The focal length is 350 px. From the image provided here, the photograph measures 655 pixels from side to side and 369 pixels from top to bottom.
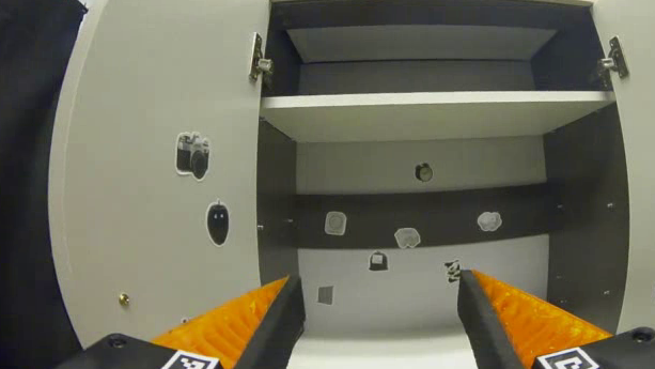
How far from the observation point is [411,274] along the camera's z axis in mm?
642

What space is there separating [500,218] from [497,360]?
0.60 m

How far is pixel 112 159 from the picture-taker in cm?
15.9

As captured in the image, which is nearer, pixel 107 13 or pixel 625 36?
pixel 107 13

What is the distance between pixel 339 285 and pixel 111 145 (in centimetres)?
57.7

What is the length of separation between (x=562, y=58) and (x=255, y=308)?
0.60 meters

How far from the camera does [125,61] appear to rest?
6.18 inches

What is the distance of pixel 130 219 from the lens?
175 millimetres

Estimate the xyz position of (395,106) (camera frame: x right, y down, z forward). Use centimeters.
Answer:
(7.9, -10.3, 38.3)

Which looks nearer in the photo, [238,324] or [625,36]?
[238,324]

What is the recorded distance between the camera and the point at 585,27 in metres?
0.35

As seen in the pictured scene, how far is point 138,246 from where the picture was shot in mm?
181

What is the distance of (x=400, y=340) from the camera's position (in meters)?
0.60

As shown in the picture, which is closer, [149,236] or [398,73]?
[149,236]

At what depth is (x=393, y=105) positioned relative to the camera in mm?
378

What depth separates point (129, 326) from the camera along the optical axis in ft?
0.52

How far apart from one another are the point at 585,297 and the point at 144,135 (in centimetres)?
60.8

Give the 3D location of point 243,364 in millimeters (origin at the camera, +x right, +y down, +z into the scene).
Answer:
(-28, 64, 91)

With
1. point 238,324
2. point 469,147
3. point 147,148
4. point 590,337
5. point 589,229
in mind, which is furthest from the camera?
point 469,147

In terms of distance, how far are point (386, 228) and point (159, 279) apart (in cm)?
49.0

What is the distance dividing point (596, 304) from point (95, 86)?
62.0 centimetres

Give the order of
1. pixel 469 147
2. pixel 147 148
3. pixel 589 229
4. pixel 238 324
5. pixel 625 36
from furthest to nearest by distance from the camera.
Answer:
pixel 469 147
pixel 589 229
pixel 625 36
pixel 147 148
pixel 238 324

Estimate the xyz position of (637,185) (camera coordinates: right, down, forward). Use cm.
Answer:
(36.6, 2.5, 28.8)
